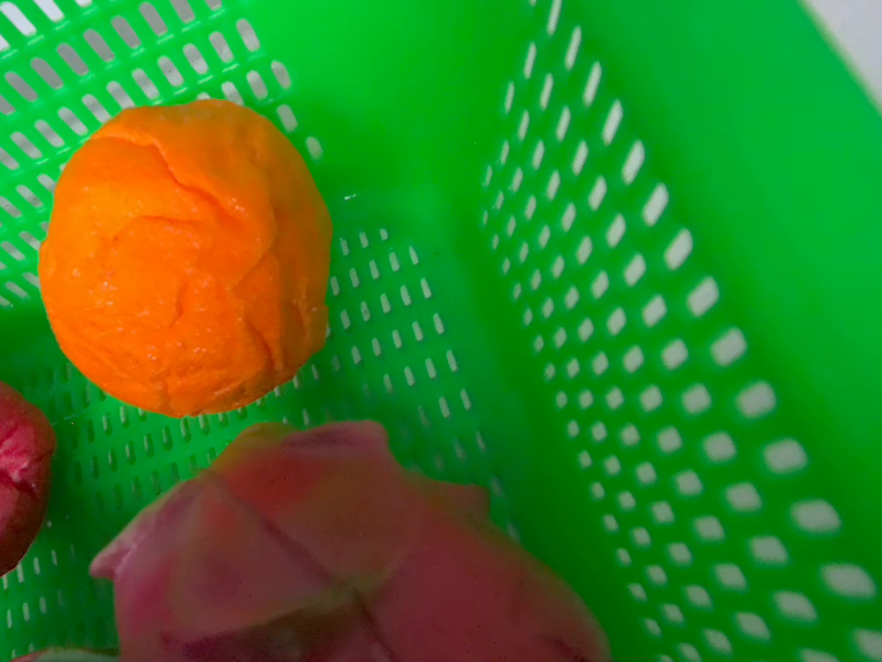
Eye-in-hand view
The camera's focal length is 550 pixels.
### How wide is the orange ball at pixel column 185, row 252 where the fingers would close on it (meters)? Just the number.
0.064

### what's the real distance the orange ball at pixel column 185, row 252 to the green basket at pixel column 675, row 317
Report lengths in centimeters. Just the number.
9.2

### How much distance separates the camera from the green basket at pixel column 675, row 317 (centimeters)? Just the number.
9.2

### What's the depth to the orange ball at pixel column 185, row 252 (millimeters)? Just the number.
112

